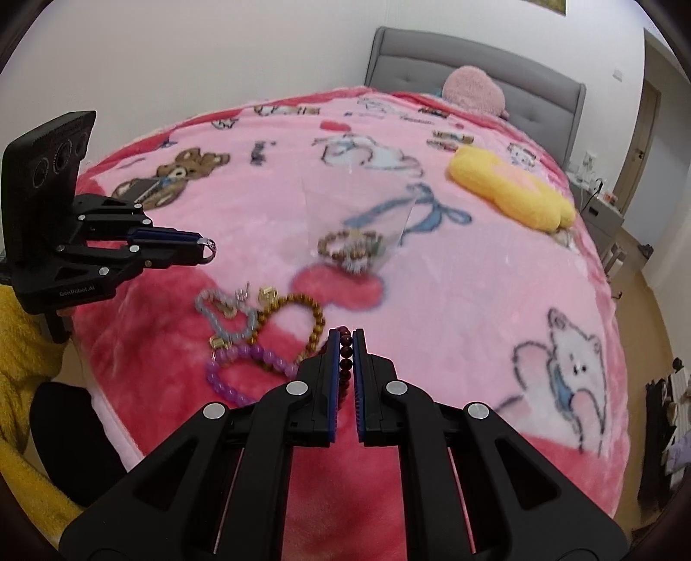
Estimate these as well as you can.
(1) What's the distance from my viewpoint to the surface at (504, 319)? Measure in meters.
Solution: 0.221 m.
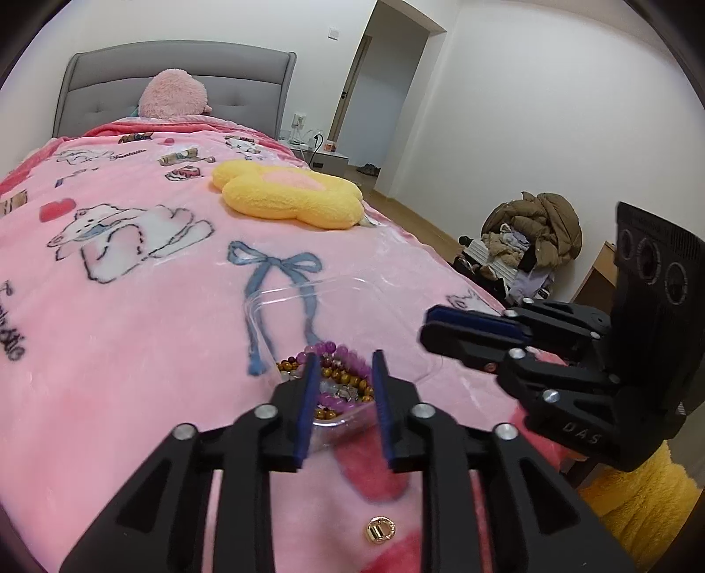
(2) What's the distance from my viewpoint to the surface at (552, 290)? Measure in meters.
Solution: 1.407 m.
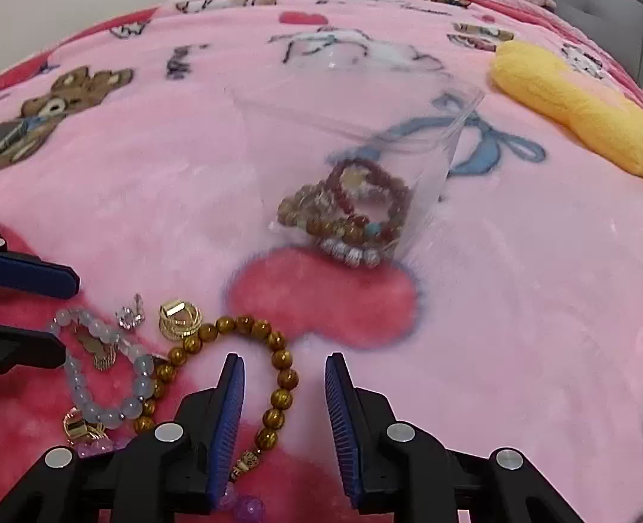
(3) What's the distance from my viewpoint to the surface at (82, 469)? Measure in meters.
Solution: 0.057 m.
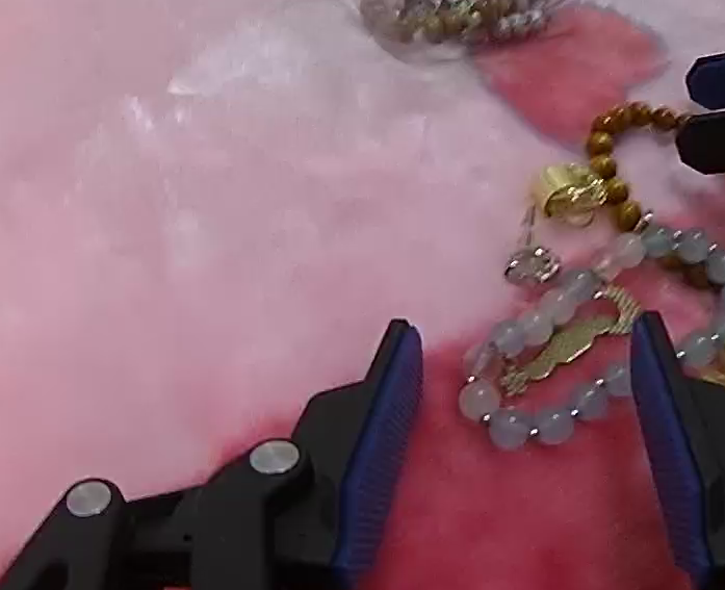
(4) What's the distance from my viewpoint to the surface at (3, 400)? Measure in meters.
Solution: 0.121 m.
